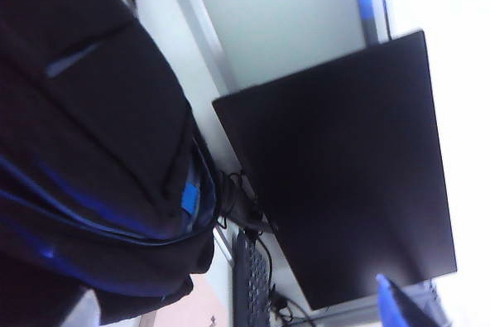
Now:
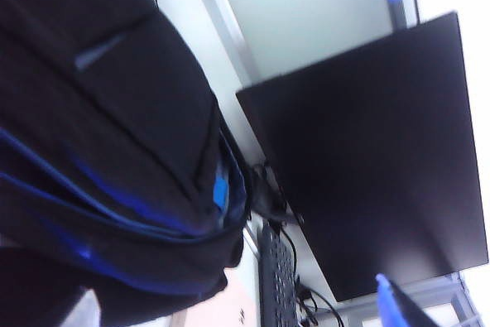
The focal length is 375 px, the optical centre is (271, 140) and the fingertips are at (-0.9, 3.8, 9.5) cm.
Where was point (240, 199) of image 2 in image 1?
[210, 205]
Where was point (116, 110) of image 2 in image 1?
[83, 116]
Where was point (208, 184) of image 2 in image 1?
[176, 190]
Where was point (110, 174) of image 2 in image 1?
[73, 177]
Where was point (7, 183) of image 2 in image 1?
out of view
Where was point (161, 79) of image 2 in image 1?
[133, 85]
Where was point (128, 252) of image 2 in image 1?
[91, 253]
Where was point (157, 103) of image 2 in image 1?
[128, 110]
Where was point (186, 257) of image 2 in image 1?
[150, 260]
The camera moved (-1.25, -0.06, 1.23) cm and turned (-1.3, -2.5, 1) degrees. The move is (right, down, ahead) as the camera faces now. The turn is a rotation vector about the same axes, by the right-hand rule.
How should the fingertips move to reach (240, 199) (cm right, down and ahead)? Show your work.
Match in image 1: (210, 205)
Lens distortion: small
Corrected for the turn = (210, 205) rotated by (1.3, 2.5, -1) degrees = (228, 197)
Disparity in x = 228 - 240 = -12 px
Pixels from centre = 228 - 271 = -43 px
Depth = (focal length * move right - pixels from centre * move ahead) / disparity = (375 * (-1.25) - (-43) * 1.23) / (-12) = (-468.75 - (-52.89)) / (-12) = -415.86 / (-12) = 34.7 cm
Right of the camera = (x - centre x) * depth / focal length = (240 - 271) * 34.7 / 375 = -2.9 cm
Down from the camera = (y - centre y) * depth / focal length = (199 - 140) * 34.7 / 375 = 5.5 cm
From the fingertips = (right, down, depth) - fingertips = (-2.9, 5.5, 34.7) - (-0.9, 3.8, 9.5) = (-2.0, 1.7, 25.2) cm
Between the fingers? no
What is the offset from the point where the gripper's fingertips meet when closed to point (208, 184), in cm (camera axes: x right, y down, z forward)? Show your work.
Match in image 1: (176, 190)
Lens distortion: small, but there's too little parallax to triangulate reliably
Depth ~ 32.4 cm
Right of the camera = (x - centre x) * depth / focal length = (208 - 271) * 32.4 / 375 = -5.4 cm
Down from the camera = (y - centre y) * depth / focal length = (184 - 140) * 32.4 / 375 = 3.8 cm
From the fingertips = (right, down, depth) - fingertips = (-5.4, 3.8, 32.4) - (-0.9, 3.8, 9.5) = (-4.5, 0.0, 22.9) cm
Between the fingers? no
